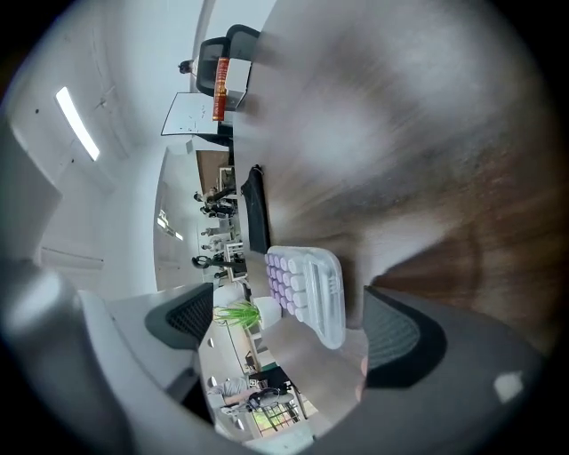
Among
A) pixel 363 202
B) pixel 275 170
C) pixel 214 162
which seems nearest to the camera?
pixel 363 202

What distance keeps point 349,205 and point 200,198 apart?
4483 mm

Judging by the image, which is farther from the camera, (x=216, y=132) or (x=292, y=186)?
(x=216, y=132)

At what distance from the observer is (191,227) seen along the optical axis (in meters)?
4.666

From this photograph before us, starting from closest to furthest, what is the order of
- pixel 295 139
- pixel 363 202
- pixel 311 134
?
pixel 363 202
pixel 311 134
pixel 295 139

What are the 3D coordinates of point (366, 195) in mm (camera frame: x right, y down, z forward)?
(56, -19, 84)

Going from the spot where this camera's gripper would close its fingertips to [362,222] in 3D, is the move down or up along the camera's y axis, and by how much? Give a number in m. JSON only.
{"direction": "up", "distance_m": 0.054}

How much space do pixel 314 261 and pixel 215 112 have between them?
0.639 meters

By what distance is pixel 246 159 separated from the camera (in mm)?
378

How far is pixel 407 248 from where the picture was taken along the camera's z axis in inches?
2.44

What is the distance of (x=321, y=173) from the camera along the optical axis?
0.121m

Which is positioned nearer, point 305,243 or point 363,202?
point 363,202

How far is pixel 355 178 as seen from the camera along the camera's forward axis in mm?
90

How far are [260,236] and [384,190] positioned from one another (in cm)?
25.1

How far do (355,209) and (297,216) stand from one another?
0.082 m

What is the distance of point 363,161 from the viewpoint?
8.2cm

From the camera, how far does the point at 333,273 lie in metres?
0.090

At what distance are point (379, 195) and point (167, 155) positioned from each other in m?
4.318

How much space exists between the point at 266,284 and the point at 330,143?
0.323 metres

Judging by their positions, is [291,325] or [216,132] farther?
[216,132]

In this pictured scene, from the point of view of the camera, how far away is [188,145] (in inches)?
104.58

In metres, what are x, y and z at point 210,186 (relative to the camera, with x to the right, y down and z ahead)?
(-2.791, -1.394, 4.578)

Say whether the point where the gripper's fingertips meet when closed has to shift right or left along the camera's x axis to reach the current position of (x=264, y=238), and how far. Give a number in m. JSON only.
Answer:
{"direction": "left", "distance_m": 0.033}

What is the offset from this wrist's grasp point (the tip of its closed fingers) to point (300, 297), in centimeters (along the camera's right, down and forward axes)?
(2.2, 2.0, 1.7)

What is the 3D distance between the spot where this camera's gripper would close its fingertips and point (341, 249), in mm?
63

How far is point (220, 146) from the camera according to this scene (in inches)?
120.61

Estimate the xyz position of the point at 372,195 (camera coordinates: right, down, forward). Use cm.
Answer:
(5.8, -1.9, 7.9)
